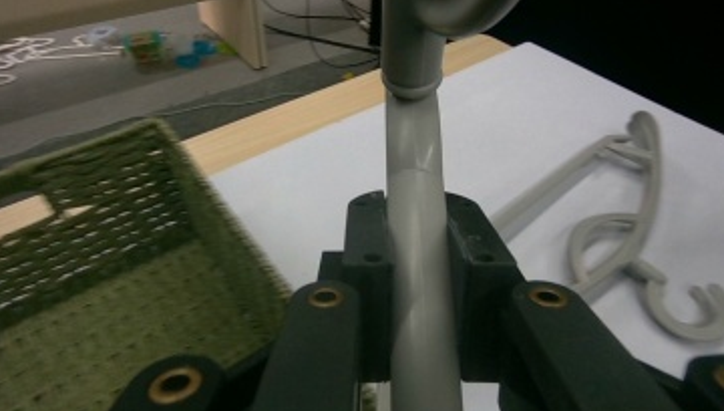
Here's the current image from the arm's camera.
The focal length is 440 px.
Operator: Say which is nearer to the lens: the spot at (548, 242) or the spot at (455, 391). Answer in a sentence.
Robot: When the spot at (548, 242) and the spot at (455, 391) are compared by distance to the camera, the closer is the spot at (455, 391).
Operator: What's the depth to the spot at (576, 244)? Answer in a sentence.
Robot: The camera sees the spot at (576, 244) at a depth of 43 cm.
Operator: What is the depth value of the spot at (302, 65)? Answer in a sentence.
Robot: The camera sees the spot at (302, 65) at a depth of 191 cm.
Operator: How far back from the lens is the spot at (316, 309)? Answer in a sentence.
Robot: From where the picture was taken, the spot at (316, 309) is about 7 cm away.
